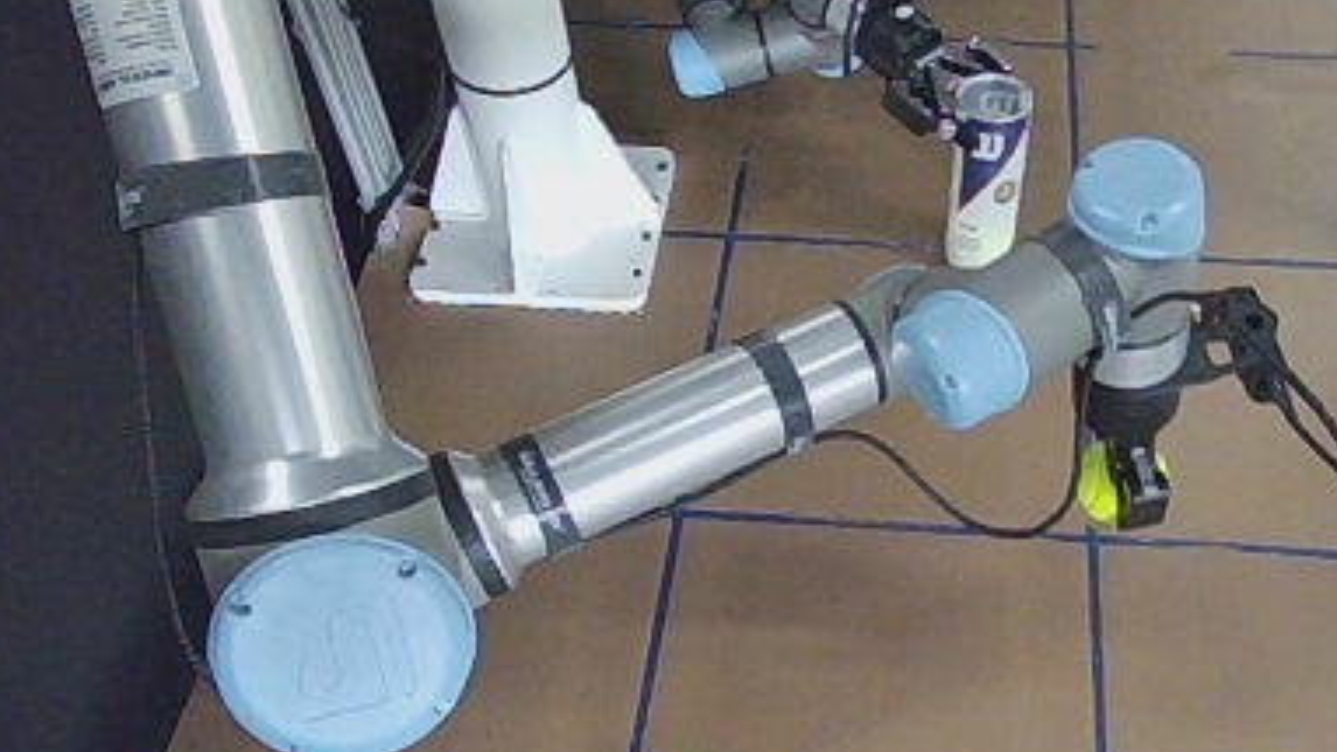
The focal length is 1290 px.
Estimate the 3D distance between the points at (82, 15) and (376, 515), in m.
0.245
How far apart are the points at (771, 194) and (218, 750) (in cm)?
85.6
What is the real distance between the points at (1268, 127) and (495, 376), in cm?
98.6
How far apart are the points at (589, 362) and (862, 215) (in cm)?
37.6
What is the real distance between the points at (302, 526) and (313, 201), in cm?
14.9
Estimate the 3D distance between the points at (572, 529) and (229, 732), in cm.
52.3
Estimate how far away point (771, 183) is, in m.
1.535
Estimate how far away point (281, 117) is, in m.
0.580
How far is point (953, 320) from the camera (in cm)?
140.3
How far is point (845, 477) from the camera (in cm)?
128.3
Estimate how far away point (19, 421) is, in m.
0.994
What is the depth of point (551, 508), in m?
0.774
